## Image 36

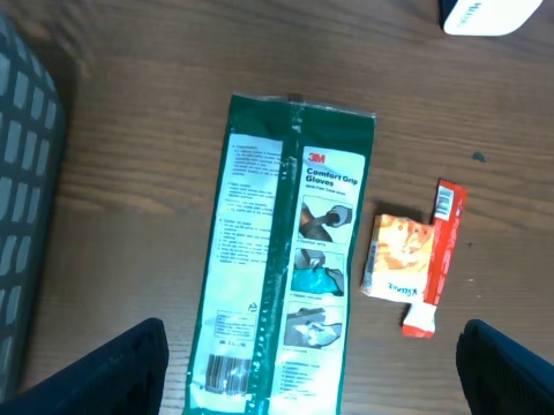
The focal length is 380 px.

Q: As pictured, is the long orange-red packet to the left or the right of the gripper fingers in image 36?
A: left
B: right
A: B
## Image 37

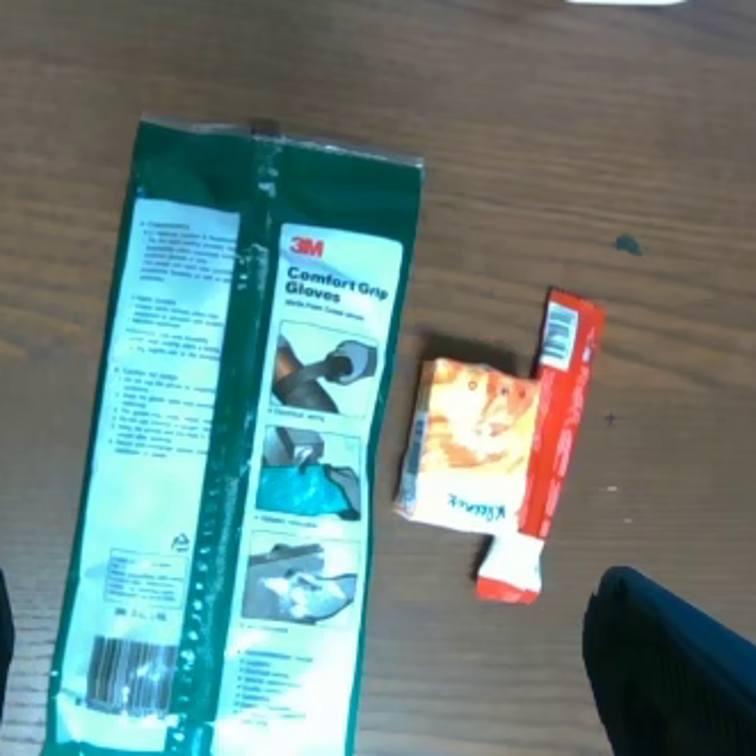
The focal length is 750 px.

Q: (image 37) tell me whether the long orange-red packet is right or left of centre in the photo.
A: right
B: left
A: A
